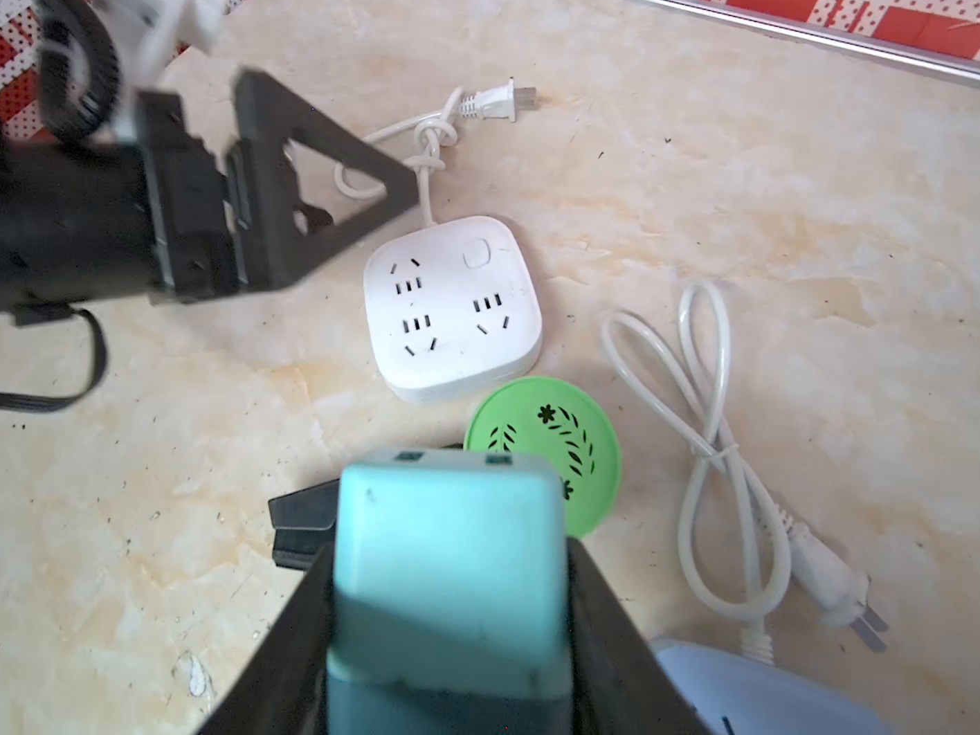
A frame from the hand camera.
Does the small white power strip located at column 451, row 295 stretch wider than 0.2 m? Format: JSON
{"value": false}

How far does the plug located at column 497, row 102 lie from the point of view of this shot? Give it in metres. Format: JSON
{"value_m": 0.361}

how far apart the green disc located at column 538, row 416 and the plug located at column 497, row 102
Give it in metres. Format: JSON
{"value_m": 0.246}

